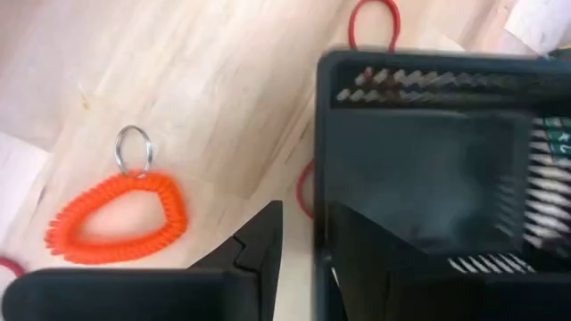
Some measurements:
how far to the black basket at pixel <442, 165> from the fingertips
Measure in mm.
104 millimeters
